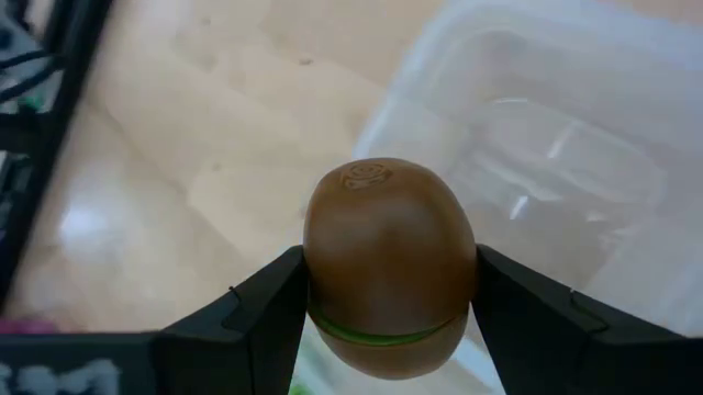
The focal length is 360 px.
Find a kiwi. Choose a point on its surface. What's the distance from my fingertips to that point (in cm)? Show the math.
Where the fingertips would meet: pixel (388, 260), depth ≈ 10.9 cm
Kiwi: pixel (390, 279), depth ≈ 8.0 cm
Forward = object depth - fingertip depth = 8.0 - 10.9 = -2.9 cm
Right of the fingertips ≈ -0.2 cm
Down from the fingertips ≈ -0.1 cm
Distance = √(forward² + right² + down²) = √((-2.9)² + (-0.2)² + (-0.1)²) = 2.9 cm
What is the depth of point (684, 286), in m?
0.13
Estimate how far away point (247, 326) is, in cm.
6.0
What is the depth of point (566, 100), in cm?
15.4
